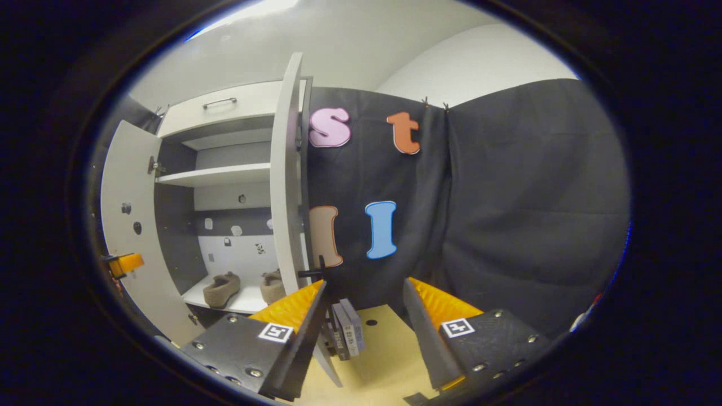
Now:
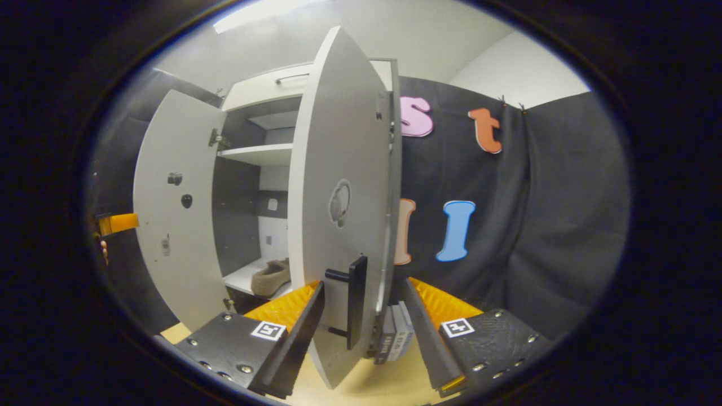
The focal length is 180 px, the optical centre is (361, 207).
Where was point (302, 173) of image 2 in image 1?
moved
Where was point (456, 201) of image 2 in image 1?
[376, 202]
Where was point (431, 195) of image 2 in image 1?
[353, 200]
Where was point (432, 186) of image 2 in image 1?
[352, 191]
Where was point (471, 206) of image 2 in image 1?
[392, 205]
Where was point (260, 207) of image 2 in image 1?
[198, 227]
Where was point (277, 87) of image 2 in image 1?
[204, 112]
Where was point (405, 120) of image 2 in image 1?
[323, 132]
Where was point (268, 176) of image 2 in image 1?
[201, 196]
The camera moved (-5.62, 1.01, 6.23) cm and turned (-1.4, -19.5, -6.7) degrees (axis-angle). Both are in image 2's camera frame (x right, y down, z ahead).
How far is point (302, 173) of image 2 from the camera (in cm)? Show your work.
In image 1: it moved, so can't triangulate
Depth ≈ 12.7 cm
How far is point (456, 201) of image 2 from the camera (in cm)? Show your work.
In image 1: (376, 202)
Lens distortion: too large to triangulate
Depth ≈ 68.4 cm
